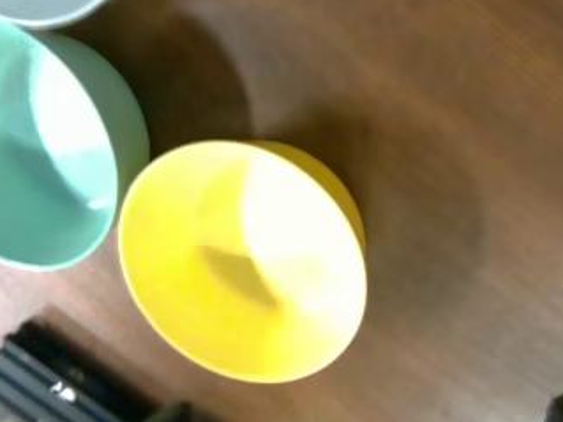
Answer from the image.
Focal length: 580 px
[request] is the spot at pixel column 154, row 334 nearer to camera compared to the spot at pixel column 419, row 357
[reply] No
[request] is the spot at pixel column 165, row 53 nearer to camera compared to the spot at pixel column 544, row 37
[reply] No
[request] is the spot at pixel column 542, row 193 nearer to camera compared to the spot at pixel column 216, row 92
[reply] Yes
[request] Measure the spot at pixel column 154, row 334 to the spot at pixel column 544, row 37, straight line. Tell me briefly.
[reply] approx 10.7in
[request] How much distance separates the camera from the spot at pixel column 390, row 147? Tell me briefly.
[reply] 10.4in, roughly.
